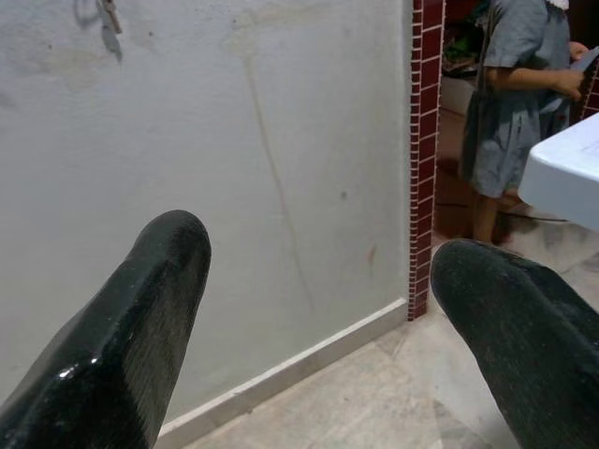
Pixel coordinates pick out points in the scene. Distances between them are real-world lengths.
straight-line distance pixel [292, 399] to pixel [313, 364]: 9.6 centimeters.
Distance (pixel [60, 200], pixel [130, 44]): 23.7 centimeters.
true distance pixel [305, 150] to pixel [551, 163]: 43.9 centimeters.
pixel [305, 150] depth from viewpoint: 68.0 centimeters.
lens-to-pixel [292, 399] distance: 91.3 centimeters.
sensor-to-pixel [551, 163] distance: 29.0 centimeters.
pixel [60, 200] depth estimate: 53.3 centimeters.
